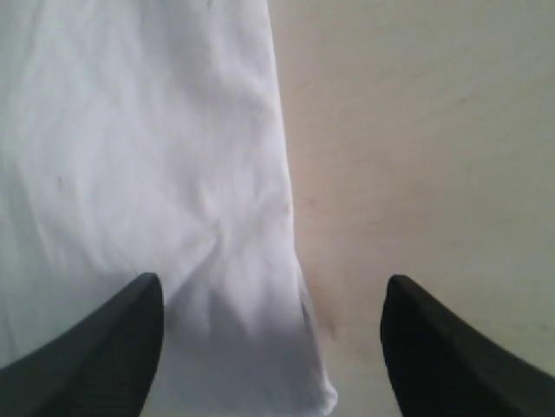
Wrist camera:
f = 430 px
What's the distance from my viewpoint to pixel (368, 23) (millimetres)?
approx. 143 millimetres
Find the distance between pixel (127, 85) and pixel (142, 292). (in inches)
approx. 3.2 inches
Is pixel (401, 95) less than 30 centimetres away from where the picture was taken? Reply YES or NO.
YES
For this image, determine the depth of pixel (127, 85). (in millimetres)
approx. 151 millimetres
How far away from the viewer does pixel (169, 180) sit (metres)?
approx. 0.143 metres
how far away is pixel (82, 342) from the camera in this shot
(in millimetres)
approx. 80 millimetres
